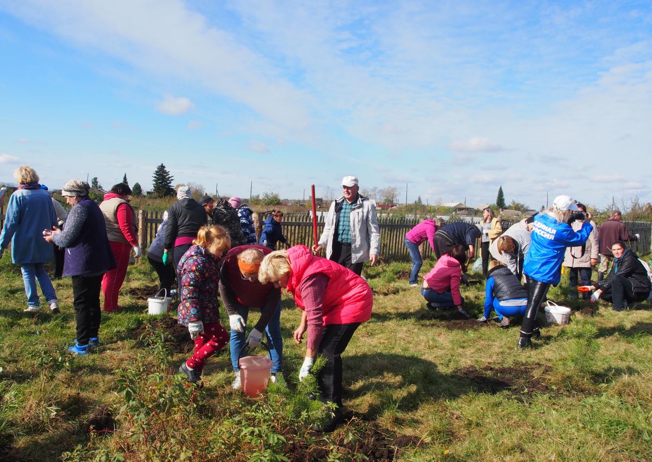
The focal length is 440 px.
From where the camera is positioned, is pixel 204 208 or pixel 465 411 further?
pixel 204 208

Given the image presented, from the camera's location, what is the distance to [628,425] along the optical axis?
3055 mm

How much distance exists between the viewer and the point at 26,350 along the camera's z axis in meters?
4.07

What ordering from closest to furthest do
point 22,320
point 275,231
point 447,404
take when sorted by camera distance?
point 447,404
point 22,320
point 275,231

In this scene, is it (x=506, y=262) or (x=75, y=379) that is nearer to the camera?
(x=75, y=379)

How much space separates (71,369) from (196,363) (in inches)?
47.7

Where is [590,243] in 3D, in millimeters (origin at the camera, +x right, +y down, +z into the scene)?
(4927, 227, 8266)

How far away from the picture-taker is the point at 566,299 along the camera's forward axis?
7430 millimetres

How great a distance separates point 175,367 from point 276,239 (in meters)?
5.12

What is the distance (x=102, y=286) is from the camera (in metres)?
6.20

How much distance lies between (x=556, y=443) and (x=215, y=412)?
7.45 feet

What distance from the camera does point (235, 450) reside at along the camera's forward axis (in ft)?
7.24

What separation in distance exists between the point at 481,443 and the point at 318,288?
148 centimetres

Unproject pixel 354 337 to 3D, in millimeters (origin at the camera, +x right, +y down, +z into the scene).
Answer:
(336, 1258, 5234)

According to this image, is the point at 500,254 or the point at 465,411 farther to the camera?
the point at 500,254

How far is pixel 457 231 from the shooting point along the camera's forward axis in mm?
7531

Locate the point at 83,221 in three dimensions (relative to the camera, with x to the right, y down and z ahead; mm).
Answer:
(-2296, -90, 4215)

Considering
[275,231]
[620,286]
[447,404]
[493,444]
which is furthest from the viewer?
[275,231]

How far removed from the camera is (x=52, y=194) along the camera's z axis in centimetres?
1795

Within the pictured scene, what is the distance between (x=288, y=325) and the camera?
5477 millimetres

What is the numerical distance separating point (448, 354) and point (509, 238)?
2790 mm

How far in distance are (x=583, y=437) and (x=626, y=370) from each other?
1734mm

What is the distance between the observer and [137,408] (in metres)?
2.24
